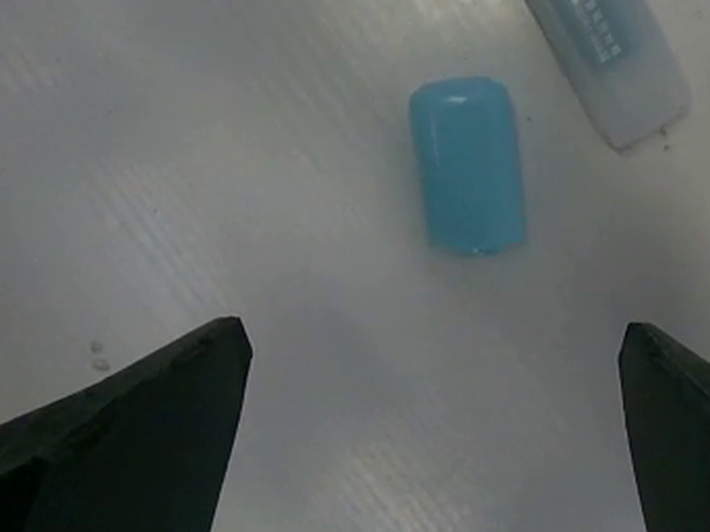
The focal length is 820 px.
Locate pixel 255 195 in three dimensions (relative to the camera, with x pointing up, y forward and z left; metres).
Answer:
(0.018, 0.212, 0.025)

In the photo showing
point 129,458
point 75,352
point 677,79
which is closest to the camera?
point 129,458

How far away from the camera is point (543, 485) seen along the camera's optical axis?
0.220m

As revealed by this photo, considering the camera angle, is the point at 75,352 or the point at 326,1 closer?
the point at 326,1

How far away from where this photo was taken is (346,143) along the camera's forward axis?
205mm

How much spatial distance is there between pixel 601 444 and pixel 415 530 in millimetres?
57

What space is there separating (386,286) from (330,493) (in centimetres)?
6.2

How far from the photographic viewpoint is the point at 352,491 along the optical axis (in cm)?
22.8

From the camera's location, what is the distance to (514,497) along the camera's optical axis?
222mm

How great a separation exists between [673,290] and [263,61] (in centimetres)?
11.9

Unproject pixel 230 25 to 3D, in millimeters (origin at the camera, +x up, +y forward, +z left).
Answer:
(59, 202, 30)

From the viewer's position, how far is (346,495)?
0.751 ft

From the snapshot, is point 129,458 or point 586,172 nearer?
point 129,458

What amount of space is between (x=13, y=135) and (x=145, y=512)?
5.43 inches

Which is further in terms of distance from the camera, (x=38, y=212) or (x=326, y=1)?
(x=38, y=212)

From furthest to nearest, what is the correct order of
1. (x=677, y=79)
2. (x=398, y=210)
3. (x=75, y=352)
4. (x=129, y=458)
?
(x=75, y=352) > (x=398, y=210) > (x=677, y=79) > (x=129, y=458)

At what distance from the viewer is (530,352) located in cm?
21.1

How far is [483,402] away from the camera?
0.711 feet

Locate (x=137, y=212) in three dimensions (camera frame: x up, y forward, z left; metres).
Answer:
(0.014, 0.217, 0.055)

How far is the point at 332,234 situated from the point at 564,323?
0.064 metres

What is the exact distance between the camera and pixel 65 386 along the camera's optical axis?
0.233 m

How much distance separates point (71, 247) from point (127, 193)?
0.021 m

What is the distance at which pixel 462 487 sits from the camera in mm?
223
